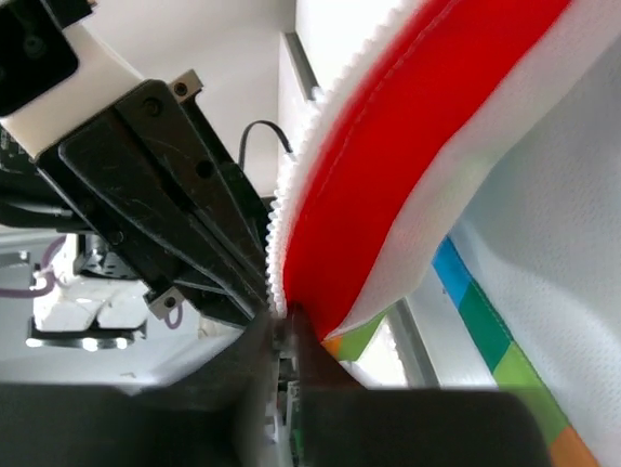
The left/right displacement of the white zipper teeth relative to the tool tip is 0.4 cm to the right.
The distance between the lens and the white zipper teeth is 10.2 cm.
